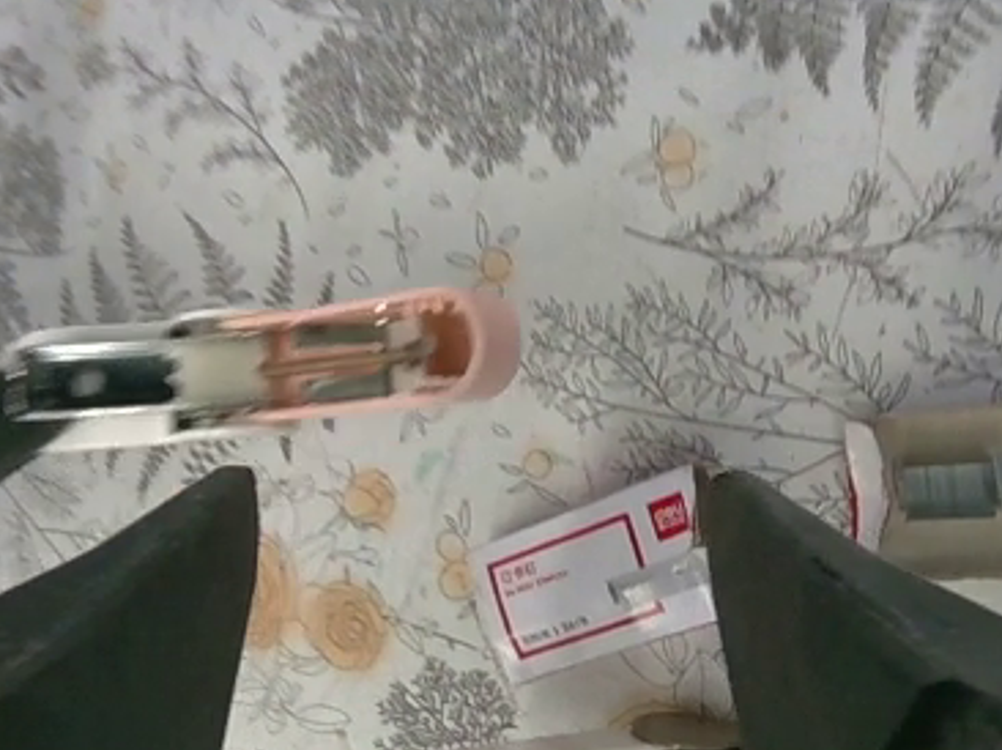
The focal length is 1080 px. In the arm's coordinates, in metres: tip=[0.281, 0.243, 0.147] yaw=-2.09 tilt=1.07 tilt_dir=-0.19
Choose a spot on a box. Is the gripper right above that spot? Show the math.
Box: at (600, 578)
Going straight down, the gripper lands at: (761, 490)
Gap right in the picture ≈ -0.037 m
Gap up in the picture ≈ -0.022 m
Picture right, in the arm's axes = (cos(yaw), sin(yaw)) = (cos(-2.09), sin(-2.09)) = (-0.496, -0.868)
Picture up, in the arm's axes = (-sin(yaw), cos(yaw)) = (0.868, -0.496)
Move = gap right * picture right + gap up * picture up = -0.037 * (-0.496, -0.868) + (-0.022) * (0.868, -0.496) = (-0.001, 0.043) m
Goal = tip + move = (0.281, 0.243) + (-0.001, 0.043) = (0.280, 0.286) m
Length of the move = sqrt((-0.001)^2 + 0.043^2) = 0.043 m
Lined up (within 0.02 m)? 0.043 >= 0.02, so no
